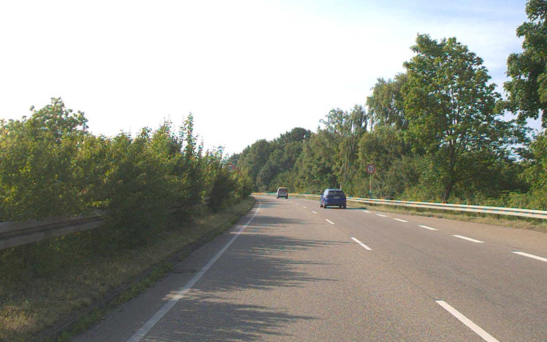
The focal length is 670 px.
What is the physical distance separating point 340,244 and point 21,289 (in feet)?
37.9

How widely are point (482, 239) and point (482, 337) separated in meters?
14.4

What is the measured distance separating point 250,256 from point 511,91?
16.3m

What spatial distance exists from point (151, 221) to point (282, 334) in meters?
7.19

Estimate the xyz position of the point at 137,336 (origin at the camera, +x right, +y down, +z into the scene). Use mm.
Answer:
(-1400, 1635, 6949)

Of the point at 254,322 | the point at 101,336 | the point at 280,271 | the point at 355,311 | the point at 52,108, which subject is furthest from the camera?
the point at 52,108

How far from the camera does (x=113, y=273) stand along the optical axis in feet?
33.5

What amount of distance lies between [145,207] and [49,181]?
4416mm

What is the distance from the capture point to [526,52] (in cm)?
2676

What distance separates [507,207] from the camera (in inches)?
1385

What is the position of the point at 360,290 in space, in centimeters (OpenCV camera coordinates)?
(132, 172, 997)

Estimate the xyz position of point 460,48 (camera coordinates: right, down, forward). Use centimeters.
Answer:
(1122, -700, 3944)

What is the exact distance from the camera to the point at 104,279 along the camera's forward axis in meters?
9.47

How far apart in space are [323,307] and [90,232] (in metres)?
4.94

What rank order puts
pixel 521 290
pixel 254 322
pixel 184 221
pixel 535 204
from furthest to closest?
pixel 535 204 → pixel 184 221 → pixel 521 290 → pixel 254 322

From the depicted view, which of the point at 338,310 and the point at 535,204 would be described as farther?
the point at 535,204

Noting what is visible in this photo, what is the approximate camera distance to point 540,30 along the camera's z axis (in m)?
26.8

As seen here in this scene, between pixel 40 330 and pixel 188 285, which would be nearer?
pixel 40 330

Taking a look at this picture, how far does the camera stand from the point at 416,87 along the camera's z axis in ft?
129

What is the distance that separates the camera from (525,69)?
2723 centimetres

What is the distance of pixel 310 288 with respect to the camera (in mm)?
10230

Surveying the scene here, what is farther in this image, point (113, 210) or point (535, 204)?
point (535, 204)

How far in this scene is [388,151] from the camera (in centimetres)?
5939
